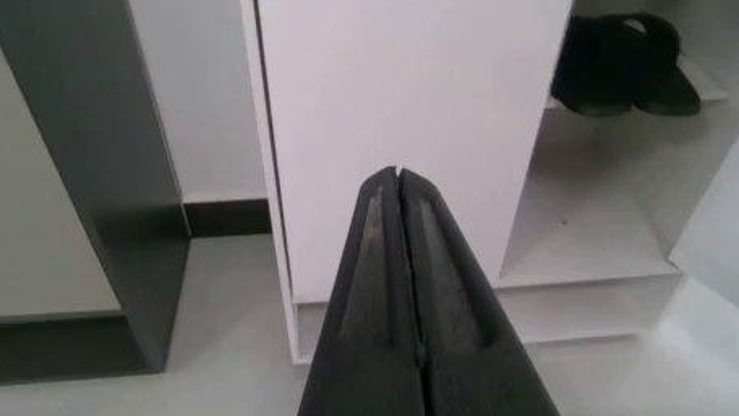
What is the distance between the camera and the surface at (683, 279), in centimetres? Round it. 69cm
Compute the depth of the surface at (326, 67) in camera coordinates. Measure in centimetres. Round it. 44cm
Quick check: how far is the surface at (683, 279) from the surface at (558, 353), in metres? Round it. 0.19m
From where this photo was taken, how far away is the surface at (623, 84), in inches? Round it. 22in
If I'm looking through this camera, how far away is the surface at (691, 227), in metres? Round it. 0.65m
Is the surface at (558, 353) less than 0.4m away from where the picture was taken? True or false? false
